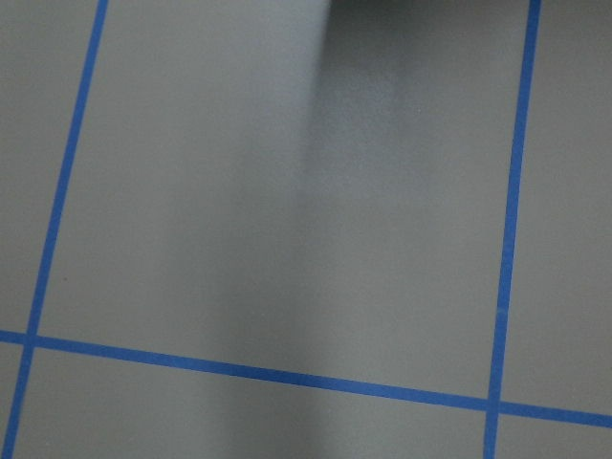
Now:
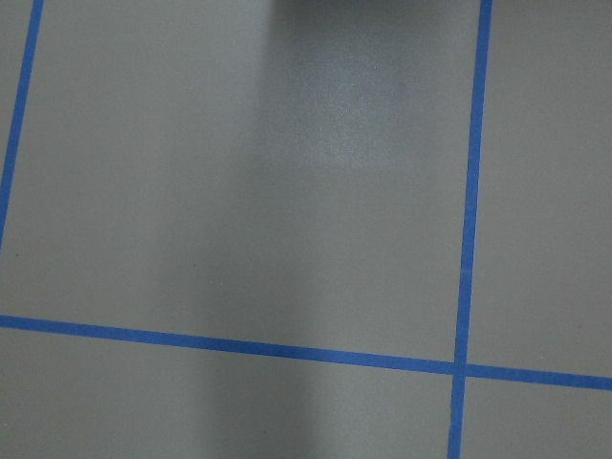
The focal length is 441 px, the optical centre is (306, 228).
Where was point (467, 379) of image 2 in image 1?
[500, 416]
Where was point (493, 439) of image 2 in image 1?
out of view
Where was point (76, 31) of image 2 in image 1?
[128, 63]
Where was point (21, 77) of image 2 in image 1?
[75, 107]
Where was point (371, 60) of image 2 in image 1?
[413, 100]
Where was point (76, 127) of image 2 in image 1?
[125, 156]
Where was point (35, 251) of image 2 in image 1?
[83, 274]
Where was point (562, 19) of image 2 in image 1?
[601, 65]
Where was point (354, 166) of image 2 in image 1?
[394, 203]
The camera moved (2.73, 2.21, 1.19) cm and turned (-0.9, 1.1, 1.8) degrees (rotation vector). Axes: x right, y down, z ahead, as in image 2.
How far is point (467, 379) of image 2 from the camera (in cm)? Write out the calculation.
Same point in image 1: (500, 416)
Lens distortion: small
Corrected for the turn = (500, 416) rotated by (0.9, -1.1, -1.8) degrees = (494, 400)
Parallax in x = 494 - 467 = 27 px
Pixels from centre = 494 - 306 = 188 px
Depth = (focal length * move right - pixels from centre * move ahead) / parallax = (441 * 2.73 - 188 * 1.19) / 27 = (1203.93 - 223.72) / 27 = 980.21 / 27 = 36.3 cm
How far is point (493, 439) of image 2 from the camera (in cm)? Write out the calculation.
Same point in image 1: out of view, so can't triangulate
Estimated depth ≈ 34.8 cm
